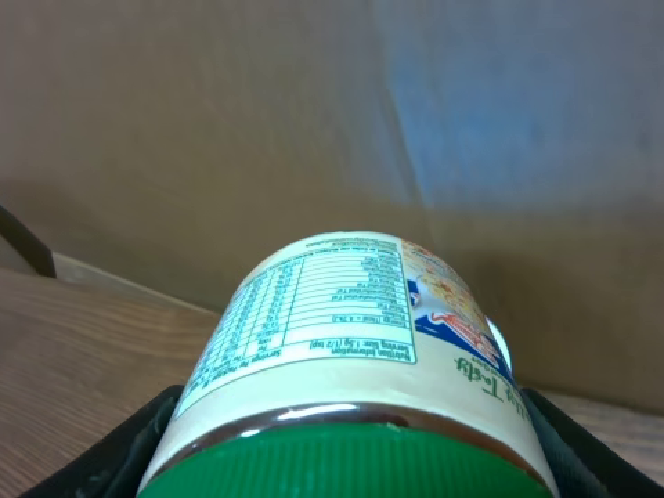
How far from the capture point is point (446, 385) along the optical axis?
6.8 centimetres

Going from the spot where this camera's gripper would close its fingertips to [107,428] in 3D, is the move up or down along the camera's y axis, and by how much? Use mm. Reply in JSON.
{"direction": "down", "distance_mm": 84}

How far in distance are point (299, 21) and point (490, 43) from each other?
6.6 cm

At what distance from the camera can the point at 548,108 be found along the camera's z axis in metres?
0.13

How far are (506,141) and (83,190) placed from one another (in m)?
0.37

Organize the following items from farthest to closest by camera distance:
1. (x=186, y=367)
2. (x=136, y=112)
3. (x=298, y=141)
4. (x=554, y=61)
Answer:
(x=186, y=367) > (x=136, y=112) > (x=298, y=141) > (x=554, y=61)

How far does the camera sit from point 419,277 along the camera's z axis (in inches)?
3.62

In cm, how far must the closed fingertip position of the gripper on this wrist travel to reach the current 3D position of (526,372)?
16.7

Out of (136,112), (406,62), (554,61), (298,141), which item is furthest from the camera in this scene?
(136,112)

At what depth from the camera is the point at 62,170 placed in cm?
39.1

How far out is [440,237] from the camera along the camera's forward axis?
0.625 feet

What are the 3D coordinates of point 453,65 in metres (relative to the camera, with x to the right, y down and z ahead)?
(0.037, -0.056, 0.135)

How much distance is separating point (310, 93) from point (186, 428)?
13.5 centimetres

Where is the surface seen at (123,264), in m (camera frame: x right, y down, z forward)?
(-0.222, 0.017, 0.496)

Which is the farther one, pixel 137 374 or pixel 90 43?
pixel 137 374

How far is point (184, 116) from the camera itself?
0.23 m

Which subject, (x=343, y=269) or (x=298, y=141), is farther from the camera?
(x=298, y=141)

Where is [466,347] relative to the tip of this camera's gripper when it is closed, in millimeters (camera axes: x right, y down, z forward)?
(17, -17, -16)

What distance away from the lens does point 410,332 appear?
0.249ft

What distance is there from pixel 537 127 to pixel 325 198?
0.340 feet

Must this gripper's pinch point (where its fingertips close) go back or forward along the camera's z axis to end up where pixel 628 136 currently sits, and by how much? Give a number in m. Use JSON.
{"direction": "forward", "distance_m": 0.027}

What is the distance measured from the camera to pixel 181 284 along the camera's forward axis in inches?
17.21

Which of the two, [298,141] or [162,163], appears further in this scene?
[162,163]

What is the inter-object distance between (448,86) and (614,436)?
16.4 centimetres

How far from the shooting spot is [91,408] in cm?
32.6

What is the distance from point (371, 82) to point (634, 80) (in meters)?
0.08

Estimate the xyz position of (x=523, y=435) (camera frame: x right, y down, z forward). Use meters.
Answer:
(0.031, 0.030, 0.069)
